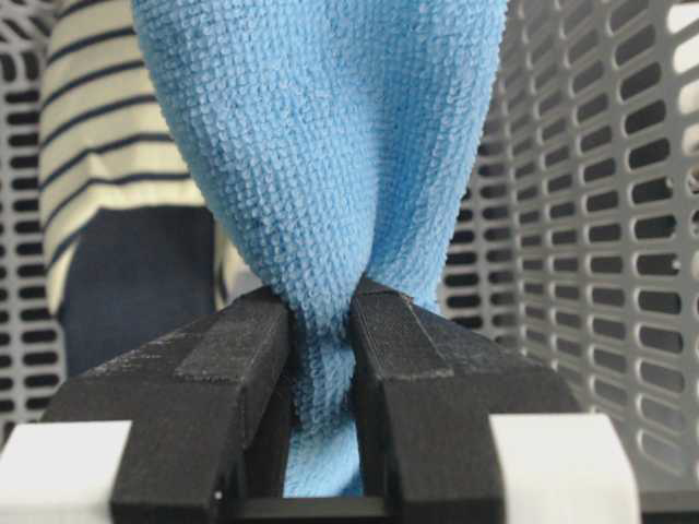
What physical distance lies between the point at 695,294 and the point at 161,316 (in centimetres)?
25.4

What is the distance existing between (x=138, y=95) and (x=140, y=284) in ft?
0.32

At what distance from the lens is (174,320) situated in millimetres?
365

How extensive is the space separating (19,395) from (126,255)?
0.17 meters

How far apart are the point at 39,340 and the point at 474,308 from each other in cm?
30.0

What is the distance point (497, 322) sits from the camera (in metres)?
0.49

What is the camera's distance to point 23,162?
472 millimetres

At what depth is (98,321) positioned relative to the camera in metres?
0.36

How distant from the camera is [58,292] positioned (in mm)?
365

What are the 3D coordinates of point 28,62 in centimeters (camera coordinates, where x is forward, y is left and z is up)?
(46.3, 20.6, 13.1)

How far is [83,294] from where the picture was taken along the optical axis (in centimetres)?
36.7

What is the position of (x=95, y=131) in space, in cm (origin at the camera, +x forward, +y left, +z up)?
(33.8, 11.8, 6.1)

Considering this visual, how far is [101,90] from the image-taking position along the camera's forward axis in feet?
1.12

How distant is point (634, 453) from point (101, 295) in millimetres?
282

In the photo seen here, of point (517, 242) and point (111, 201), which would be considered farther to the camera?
point (517, 242)

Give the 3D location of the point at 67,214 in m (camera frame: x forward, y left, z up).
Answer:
(0.337, 0.131, 0.021)

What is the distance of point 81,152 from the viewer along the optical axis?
33.9cm

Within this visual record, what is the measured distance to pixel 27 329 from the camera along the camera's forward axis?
46.6 cm

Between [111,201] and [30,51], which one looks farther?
[30,51]
